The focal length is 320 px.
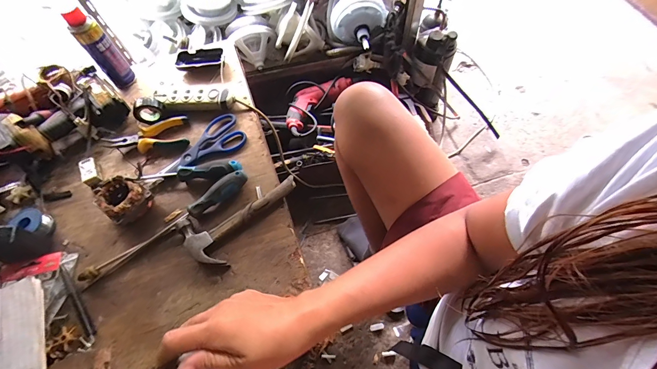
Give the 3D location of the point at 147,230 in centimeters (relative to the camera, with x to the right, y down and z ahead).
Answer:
(-31.2, 8.0, 54.6)

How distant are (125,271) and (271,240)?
0.782 feet

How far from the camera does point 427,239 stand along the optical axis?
0.349 meters

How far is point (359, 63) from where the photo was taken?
87.2 cm

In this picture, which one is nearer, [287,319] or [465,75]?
[287,319]

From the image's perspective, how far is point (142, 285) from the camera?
0.501m

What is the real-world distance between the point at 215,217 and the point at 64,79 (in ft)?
1.413

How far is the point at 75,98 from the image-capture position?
2.054ft

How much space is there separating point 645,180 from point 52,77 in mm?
875

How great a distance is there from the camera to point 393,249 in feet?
1.180

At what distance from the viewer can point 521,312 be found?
9.14 inches

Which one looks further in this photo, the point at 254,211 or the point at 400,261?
the point at 254,211

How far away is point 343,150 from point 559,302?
1.252 feet

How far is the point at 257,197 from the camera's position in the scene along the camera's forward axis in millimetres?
563

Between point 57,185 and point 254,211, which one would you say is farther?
point 57,185

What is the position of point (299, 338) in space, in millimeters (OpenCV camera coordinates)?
(-27, 143, 294)

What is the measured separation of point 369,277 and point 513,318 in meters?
0.134

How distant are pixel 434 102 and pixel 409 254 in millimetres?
780

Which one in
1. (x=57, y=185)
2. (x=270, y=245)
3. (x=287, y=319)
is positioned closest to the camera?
(x=287, y=319)

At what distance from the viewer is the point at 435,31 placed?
818 mm

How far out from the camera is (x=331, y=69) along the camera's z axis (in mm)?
913

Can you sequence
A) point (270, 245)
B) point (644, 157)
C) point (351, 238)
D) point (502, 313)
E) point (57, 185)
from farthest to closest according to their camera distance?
point (351, 238), point (57, 185), point (270, 245), point (502, 313), point (644, 157)

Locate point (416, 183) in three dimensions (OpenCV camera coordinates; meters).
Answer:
(0.139, -0.001, 0.498)
